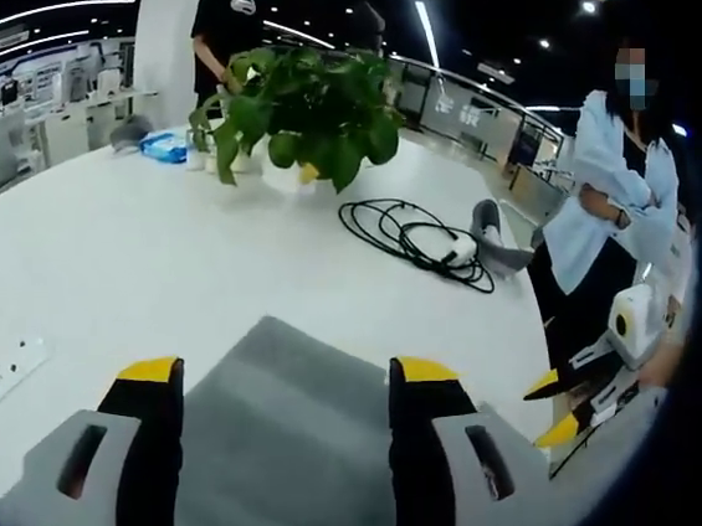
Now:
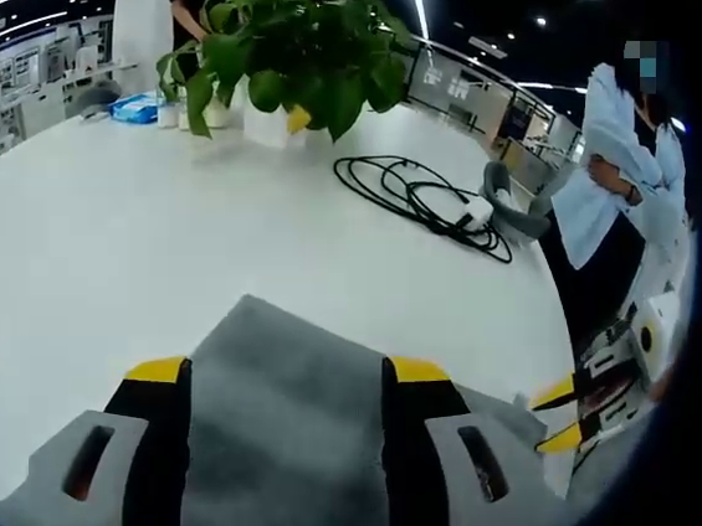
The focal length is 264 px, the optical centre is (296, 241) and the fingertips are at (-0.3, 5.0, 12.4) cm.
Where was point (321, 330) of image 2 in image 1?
[330, 347]
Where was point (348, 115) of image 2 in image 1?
[349, 172]
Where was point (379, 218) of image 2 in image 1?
[374, 258]
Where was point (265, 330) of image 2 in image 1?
[282, 345]
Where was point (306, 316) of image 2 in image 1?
[315, 336]
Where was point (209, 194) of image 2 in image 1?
[235, 234]
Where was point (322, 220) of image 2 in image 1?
[326, 259]
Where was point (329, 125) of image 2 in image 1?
[334, 179]
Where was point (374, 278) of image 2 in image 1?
[364, 305]
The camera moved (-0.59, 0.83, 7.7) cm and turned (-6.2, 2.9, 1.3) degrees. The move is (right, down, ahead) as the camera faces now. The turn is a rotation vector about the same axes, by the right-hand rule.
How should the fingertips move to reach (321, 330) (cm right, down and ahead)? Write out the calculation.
Match in image 1: (330, 347)
Lens distortion: too large to triangulate
Estimated depth ≈ 18.9 cm
Right of the camera ≈ 1.9 cm
Down from the camera ≈ 6.7 cm
Offset = (right, down, depth) − fingertips = (1.9, 6.7, 18.9) − (-0.3, 5.0, 12.4) = (2.2, 1.7, 6.5) cm
Would the fingertips close on that exact spot? no
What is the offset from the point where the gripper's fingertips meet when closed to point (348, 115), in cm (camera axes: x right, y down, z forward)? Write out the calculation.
Match in image 1: (349, 172)
Lens distortion: too large to triangulate
Estimated depth ≈ 28.4 cm
Right of the camera ≈ 6.2 cm
Down from the camera ≈ -14.9 cm
Offset = (right, down, depth) − fingertips = (6.2, -14.9, 28.4) − (-0.3, 5.0, 12.4) = (6.5, -19.9, 16.0) cm
Would the fingertips close on that exact spot? no
